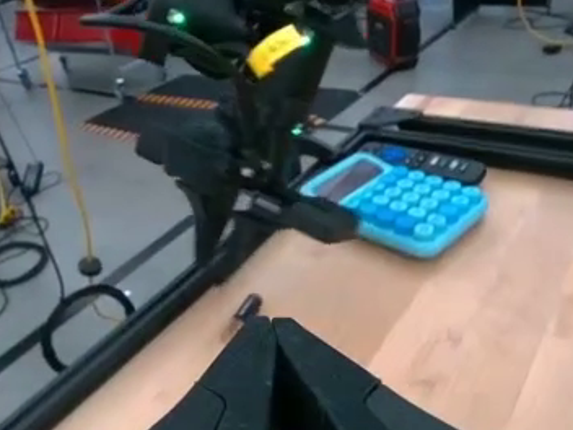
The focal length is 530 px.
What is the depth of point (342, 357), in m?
0.09
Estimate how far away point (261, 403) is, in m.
0.07
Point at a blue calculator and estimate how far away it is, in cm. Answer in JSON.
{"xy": [415, 209], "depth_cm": 47.9}
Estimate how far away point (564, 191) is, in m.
0.51
